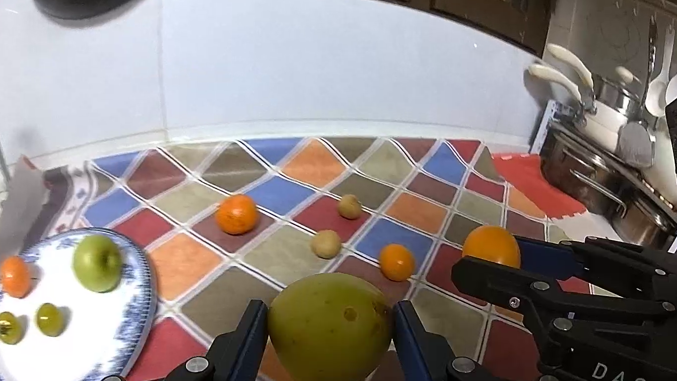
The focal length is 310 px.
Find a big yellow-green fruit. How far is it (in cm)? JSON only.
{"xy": [331, 325], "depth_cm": 10.0}
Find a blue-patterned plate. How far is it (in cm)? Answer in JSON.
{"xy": [91, 343], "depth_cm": 17.1}
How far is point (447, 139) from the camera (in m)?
0.483
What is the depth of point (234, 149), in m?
0.374
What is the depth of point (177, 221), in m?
0.303
